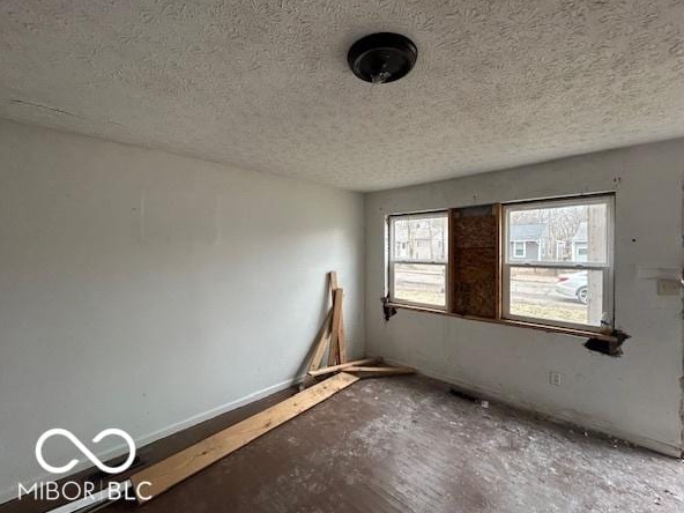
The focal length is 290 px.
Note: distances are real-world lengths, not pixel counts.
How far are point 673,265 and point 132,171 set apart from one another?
4.19 meters

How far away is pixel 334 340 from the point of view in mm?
3776

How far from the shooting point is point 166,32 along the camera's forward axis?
1115mm

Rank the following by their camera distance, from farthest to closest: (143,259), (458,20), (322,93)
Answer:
(143,259) > (322,93) > (458,20)

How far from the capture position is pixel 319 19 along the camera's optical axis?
40.5 inches

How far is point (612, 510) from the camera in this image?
169cm

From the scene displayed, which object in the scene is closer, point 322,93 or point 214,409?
point 322,93

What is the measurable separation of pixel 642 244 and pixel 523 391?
165 cm

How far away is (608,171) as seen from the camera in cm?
235

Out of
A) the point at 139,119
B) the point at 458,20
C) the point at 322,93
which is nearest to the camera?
the point at 458,20

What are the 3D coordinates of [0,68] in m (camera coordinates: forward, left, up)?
(1.36, 1.52, 0.84)

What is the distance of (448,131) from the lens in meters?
1.99

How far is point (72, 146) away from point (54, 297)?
41.0 inches

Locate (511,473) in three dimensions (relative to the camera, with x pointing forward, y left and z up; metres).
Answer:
(2.00, -1.18, -1.50)

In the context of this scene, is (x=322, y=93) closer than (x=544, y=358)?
Yes

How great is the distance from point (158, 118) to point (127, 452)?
245 cm

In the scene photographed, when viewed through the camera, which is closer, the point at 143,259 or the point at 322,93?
the point at 322,93

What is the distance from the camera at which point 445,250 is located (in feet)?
11.7

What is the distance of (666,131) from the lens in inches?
76.3

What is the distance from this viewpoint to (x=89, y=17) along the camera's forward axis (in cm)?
105

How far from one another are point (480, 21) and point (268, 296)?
284 cm

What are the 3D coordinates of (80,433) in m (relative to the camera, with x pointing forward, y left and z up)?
(2.15, 1.84, -1.25)

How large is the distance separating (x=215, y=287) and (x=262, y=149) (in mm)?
1345
